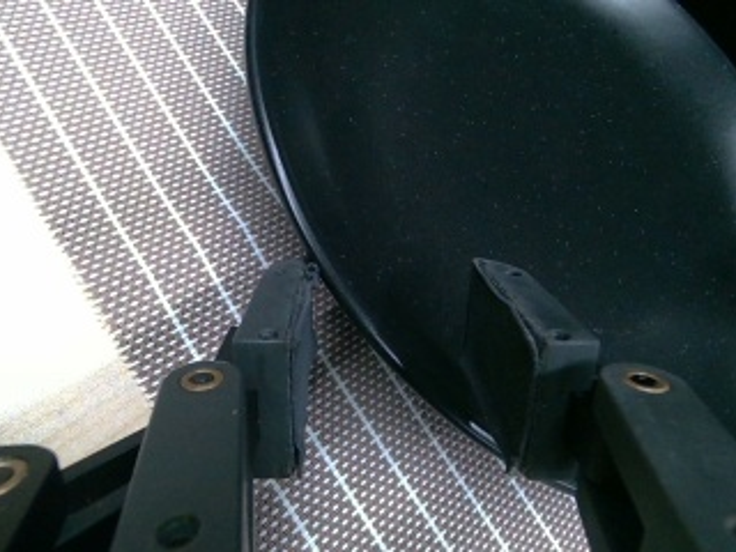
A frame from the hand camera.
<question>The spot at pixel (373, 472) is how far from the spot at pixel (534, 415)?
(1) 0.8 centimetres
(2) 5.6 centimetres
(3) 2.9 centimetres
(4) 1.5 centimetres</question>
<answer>2</answer>
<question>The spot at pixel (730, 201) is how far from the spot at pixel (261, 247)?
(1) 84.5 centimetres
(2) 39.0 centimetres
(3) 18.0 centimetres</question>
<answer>3</answer>
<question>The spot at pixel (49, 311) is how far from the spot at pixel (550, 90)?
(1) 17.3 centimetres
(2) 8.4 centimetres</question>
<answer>1</answer>
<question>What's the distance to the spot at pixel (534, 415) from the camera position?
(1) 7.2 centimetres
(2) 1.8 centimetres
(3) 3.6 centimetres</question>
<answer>1</answer>
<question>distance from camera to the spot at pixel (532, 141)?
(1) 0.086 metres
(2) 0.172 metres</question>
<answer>2</answer>
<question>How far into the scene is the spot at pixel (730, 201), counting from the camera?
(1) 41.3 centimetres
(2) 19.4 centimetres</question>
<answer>2</answer>
